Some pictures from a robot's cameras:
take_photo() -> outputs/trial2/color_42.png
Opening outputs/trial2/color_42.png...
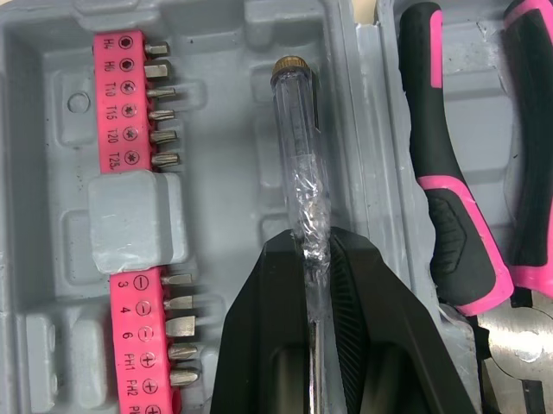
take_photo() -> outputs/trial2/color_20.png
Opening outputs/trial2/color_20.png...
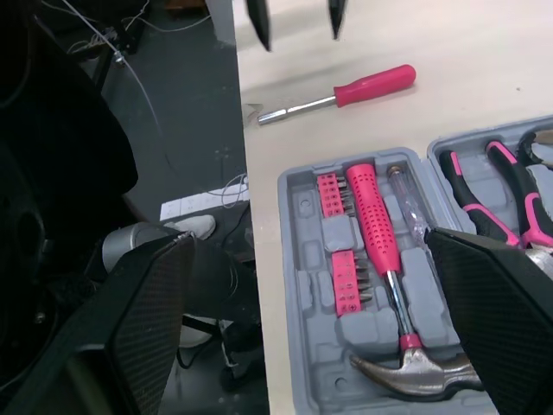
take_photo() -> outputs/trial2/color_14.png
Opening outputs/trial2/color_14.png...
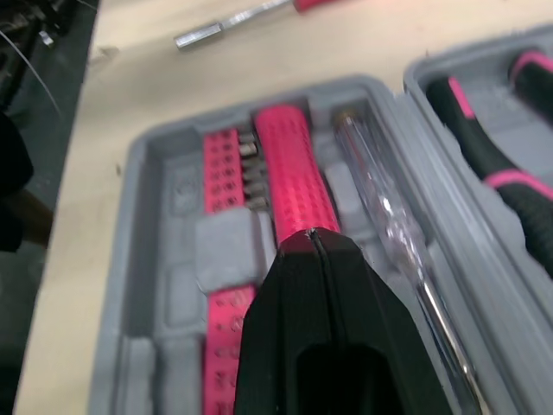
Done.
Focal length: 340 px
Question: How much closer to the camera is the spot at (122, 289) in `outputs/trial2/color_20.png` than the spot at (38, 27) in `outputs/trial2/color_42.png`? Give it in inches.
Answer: 1.8 inches

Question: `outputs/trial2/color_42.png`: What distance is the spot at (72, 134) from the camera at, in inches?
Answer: around 4.8 inches

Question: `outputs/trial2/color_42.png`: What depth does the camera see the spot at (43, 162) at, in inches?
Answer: around 4.6 inches

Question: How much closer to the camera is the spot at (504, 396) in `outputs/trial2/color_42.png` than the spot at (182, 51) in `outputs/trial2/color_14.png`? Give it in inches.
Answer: 5.8 inches

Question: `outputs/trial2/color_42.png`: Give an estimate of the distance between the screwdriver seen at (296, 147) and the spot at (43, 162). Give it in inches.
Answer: around 3.5 inches

